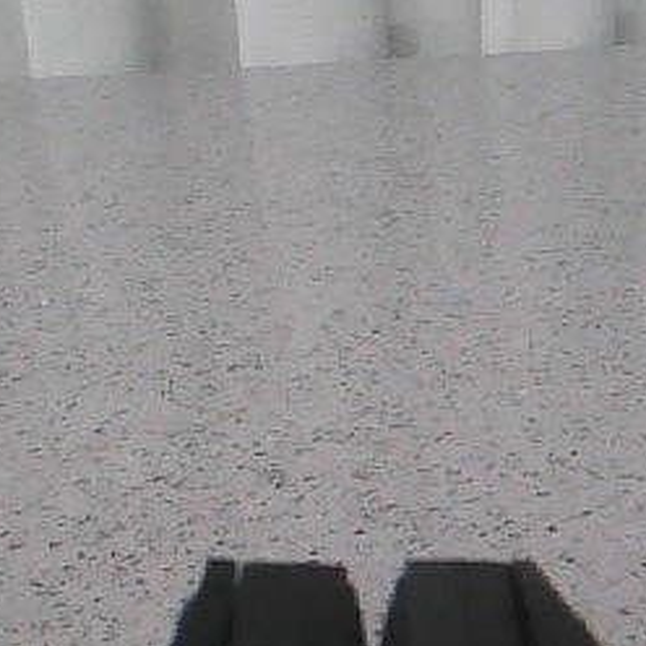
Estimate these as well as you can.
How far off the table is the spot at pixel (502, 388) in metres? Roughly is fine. 0.00
